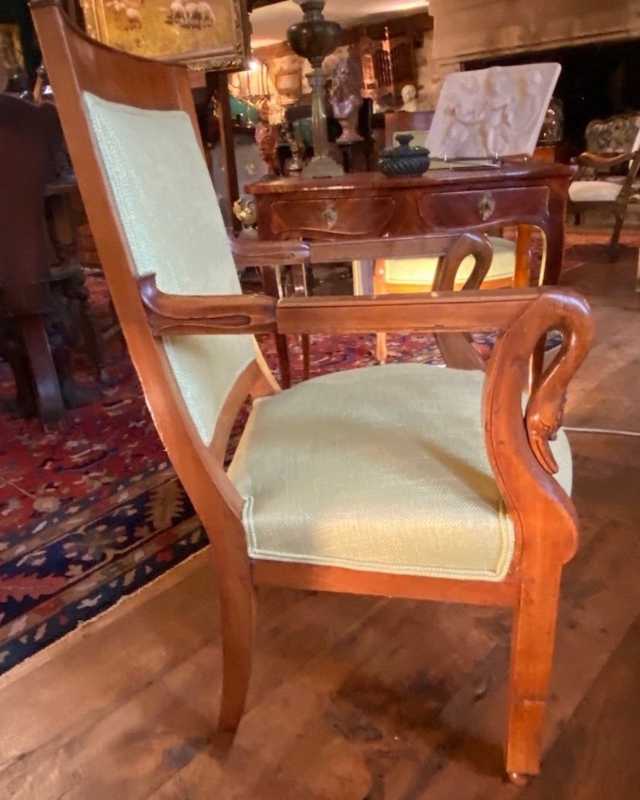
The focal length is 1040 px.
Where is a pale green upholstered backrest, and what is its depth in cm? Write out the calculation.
Position in the image: (175, 238)
Edges: (134, 109), (209, 442)
Apparent span = sqrt((209 - 134)**2 + (442 - 109)**2) = 341 px
Actual span ~ 48.8 cm
Depth = focal length * actual span / apparent span = 1040 * 48.8 / 341 = 148.8 cm
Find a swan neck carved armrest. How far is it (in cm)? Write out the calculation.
Position in the image: (538, 418)
Edges: (525, 560), (540, 293)
Apparent span = sqrt((540 - 525)**2 + (560 - 293)**2) = 267 px
Actual span ~ 33.1 cm
Depth = focal length * actual span / apparent span = 1040 * 33.1 / 267 = 128.9 cm
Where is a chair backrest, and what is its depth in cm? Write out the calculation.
Position in the image: (151, 236)
Edges: (56, 0), (236, 512)
Apparent span = sqrt((236 - 56)**2 + (512 - 0)**2) = 543 px
Actual span ~ 73.7 cm
Depth = focal length * actual span / apparent span = 1040 * 73.7 / 543 = 141.2 cm
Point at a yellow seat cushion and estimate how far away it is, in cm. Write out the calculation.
Position in the image: (377, 474)
Edges: (233, 460), (569, 487)
Apparent span = sqrt((569 - 233)**2 + (487 - 460)**2) = 337 px
Actual span ~ 45.8 cm
Depth = focal length * actual span / apparent span = 1040 * 45.8 / 337 = 141.3 cm
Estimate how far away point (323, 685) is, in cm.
171.0
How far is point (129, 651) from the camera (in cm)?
181.2
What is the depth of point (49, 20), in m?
1.241
